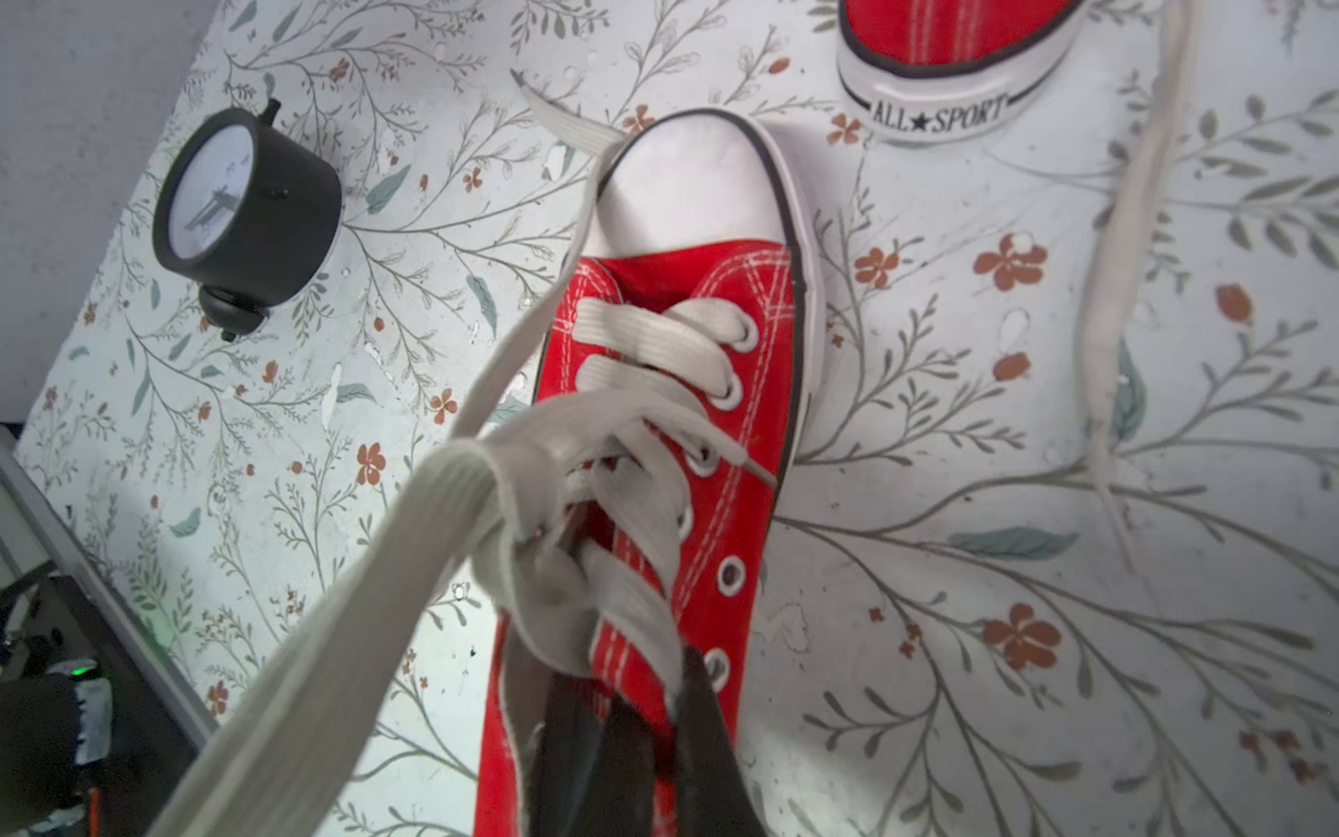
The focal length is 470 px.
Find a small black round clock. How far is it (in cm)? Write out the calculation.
Pixel: (248, 201)
Edge pixels: (185, 143), (305, 283)
Span in pixels = √((305 - 185)² + (283 - 143)²) = 184 px
Actual span ≈ 9.4 cm
Distance from the camera = focal length · actual span / span in pixels = 470 · 9.4 / 184 = 24.0 cm
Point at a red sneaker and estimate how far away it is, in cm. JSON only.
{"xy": [699, 257], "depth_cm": 13.5}
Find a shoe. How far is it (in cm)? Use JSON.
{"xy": [941, 65], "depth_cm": 12.3}
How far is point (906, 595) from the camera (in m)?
0.13
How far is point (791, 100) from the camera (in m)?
0.17
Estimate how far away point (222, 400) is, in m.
0.27
